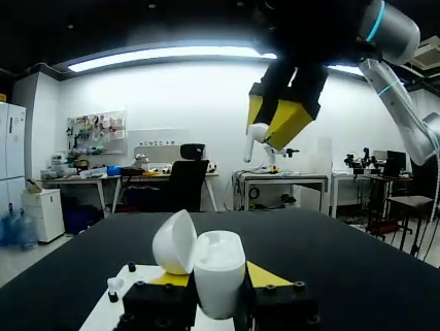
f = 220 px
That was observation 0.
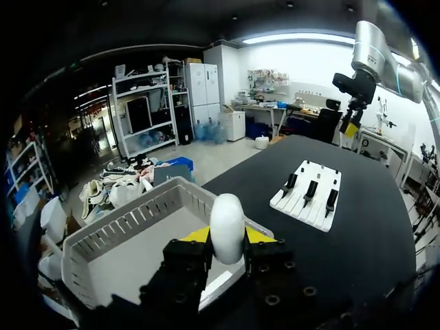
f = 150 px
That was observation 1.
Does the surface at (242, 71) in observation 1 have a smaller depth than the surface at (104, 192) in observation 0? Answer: No
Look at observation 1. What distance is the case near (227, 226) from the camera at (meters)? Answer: 0.09
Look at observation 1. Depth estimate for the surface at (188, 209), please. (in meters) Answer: 0.33
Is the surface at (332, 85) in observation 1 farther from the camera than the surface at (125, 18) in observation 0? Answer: No
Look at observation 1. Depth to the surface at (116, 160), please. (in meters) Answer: 2.59
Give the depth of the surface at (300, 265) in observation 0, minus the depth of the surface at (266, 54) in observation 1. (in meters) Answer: -2.32
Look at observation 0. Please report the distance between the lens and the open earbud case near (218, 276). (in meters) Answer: 0.08
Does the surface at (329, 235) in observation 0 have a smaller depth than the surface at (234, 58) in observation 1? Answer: Yes
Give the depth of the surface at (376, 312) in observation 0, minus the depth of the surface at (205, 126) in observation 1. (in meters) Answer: -2.89
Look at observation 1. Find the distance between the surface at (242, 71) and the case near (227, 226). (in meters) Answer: 4.32
